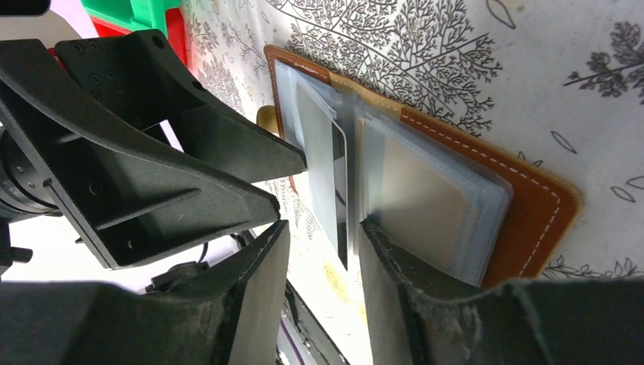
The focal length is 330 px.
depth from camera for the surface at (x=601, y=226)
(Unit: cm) About 7.5 cm.
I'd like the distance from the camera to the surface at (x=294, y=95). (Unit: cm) The camera is 16.9 cm from the surface at (x=294, y=95).
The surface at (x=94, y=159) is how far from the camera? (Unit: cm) Around 14.1 cm.
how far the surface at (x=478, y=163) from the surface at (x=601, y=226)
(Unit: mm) Close to 32 mm.
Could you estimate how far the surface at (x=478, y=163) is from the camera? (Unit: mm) I'd estimate 93 mm.
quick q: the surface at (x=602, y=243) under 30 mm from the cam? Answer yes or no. no
